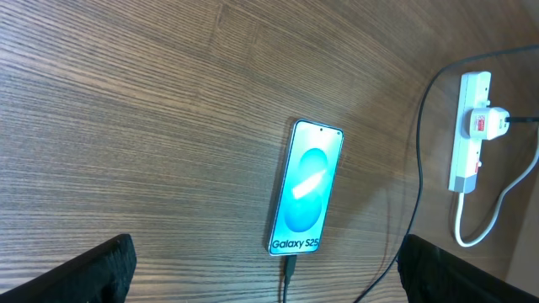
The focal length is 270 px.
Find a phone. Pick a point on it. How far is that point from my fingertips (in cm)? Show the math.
Where the fingertips would meet: at (267, 248), depth: about 9.5 cm
Phone: at (315, 146), depth: about 29.1 cm
Forward = object depth - fingertip depth = 29.1 - 9.5 = 19.6 cm
Right of the fingertips: about 4.9 cm
Down from the fingertips: about -4.0 cm
Straight-line distance = sqrt(forward^2 + right^2 + down^2) = sqrt(19.6^2 + 4.9^2 + (-4.0)^2) = 20.6 cm
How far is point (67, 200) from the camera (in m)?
0.191
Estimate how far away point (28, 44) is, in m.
0.168
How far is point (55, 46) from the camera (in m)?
0.174
